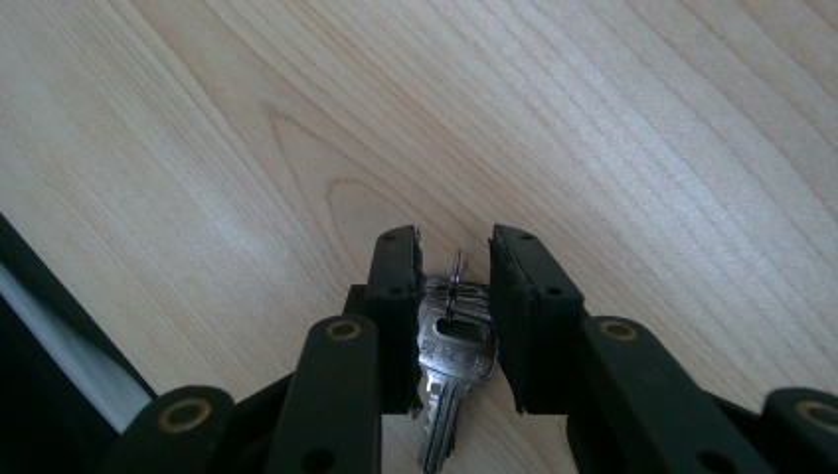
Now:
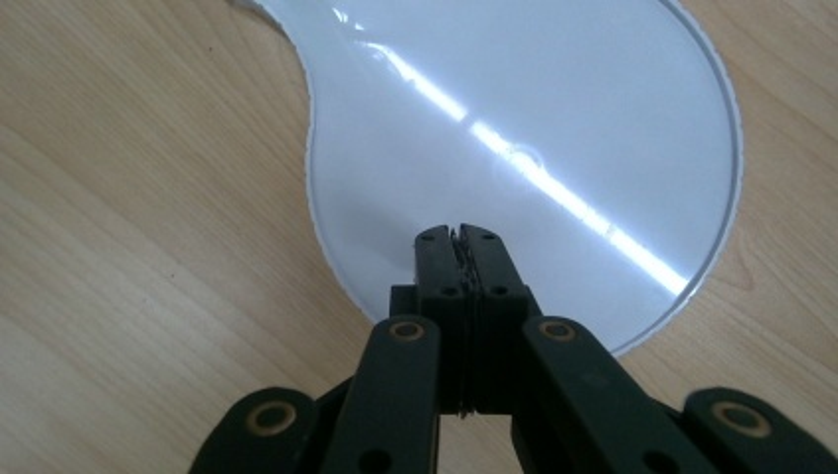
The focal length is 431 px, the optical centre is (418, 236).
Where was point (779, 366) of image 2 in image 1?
out of view
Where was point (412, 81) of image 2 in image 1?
out of view
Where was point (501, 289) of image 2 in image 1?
on the gripper
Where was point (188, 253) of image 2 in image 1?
out of view
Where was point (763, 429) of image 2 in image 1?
on the gripper
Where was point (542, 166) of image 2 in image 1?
out of view
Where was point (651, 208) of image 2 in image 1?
out of view
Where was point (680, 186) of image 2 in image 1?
out of view
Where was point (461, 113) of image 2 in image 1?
out of view
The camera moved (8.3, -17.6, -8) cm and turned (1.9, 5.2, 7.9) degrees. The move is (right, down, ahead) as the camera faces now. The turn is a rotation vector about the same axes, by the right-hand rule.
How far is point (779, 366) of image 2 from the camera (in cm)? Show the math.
Match in image 1: out of view, so can't triangulate
Estimated depth ≈ 18.3 cm
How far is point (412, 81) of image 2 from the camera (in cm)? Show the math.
Match in image 1: out of view, so can't triangulate
Estimated depth ≈ 17.4 cm
